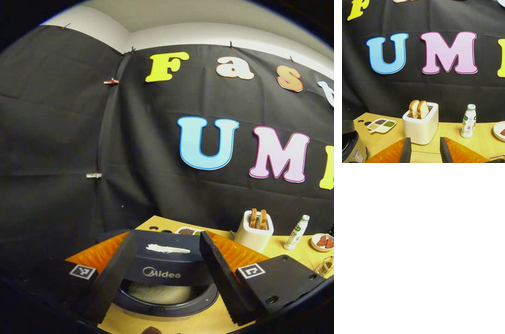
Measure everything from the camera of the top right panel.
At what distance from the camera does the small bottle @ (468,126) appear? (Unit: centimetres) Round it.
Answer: 49 centimetres
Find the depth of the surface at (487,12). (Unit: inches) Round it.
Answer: 25 inches
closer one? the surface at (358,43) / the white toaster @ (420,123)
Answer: the white toaster @ (420,123)
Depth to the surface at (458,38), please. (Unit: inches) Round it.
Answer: 28 inches
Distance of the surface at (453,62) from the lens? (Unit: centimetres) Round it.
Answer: 74 centimetres
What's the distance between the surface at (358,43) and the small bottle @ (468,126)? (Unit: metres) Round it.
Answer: 0.96 metres
